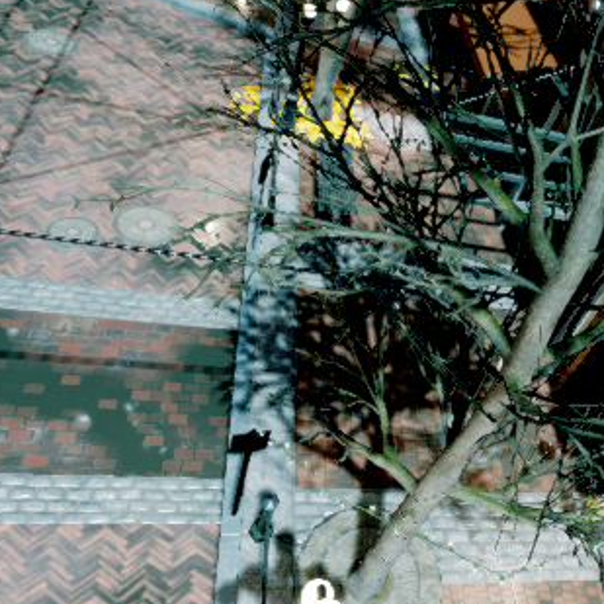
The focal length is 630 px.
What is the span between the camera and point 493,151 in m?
15.3

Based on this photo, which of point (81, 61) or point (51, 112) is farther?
point (81, 61)

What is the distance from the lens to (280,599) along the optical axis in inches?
299

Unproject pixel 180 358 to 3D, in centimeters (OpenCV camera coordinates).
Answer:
(-167, 82, 982)

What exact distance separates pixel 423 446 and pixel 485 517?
4.40 feet

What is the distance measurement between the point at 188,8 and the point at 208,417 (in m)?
12.3

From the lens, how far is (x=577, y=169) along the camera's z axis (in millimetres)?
4062

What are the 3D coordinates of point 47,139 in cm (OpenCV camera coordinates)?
(-449, -302, 1265)

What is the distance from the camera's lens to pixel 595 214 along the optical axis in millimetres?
3437

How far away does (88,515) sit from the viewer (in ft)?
26.7

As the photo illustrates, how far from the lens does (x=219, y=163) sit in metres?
13.1

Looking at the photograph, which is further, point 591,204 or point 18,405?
point 18,405

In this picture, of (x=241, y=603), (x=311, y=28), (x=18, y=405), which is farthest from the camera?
(x=311, y=28)

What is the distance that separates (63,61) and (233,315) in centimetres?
770

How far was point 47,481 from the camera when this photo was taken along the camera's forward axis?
8357mm

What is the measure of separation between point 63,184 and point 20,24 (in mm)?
5539

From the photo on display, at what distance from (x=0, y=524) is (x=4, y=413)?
1.49 m

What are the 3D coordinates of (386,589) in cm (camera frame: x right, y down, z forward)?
(110, 356, 778)

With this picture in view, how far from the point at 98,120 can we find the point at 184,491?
8.11 metres

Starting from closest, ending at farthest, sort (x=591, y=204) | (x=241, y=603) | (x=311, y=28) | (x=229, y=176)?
1. (x=591, y=204)
2. (x=241, y=603)
3. (x=229, y=176)
4. (x=311, y=28)

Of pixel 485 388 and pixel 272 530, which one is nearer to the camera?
pixel 272 530

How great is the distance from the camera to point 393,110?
1568 cm

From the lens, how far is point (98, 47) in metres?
15.1
